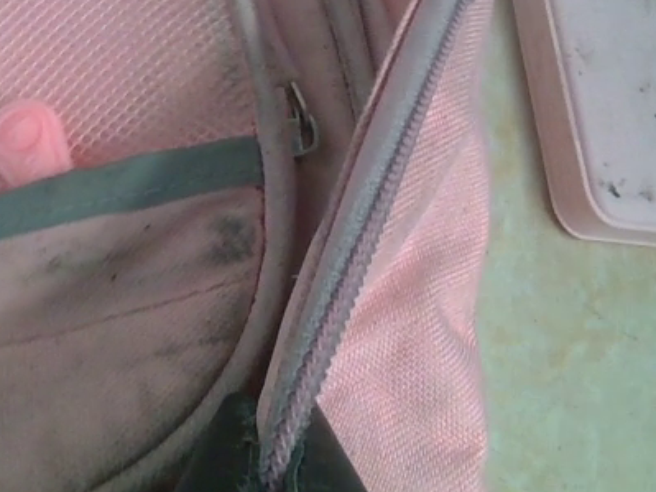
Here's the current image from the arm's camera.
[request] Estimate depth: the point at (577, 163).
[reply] 33.3 cm
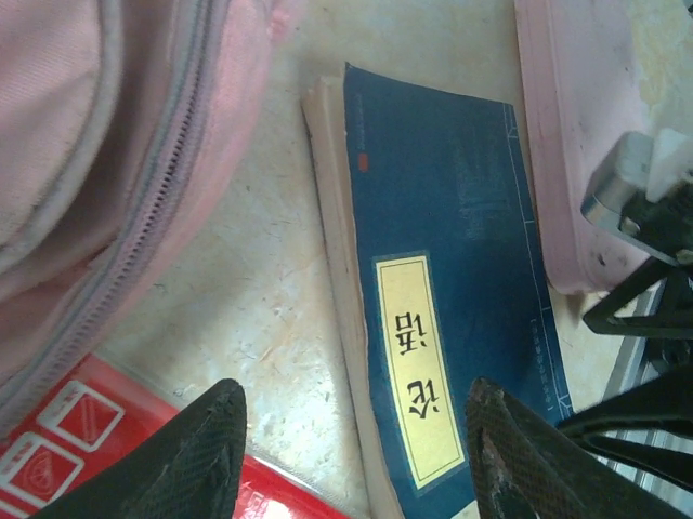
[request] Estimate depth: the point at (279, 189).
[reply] 17.1 cm
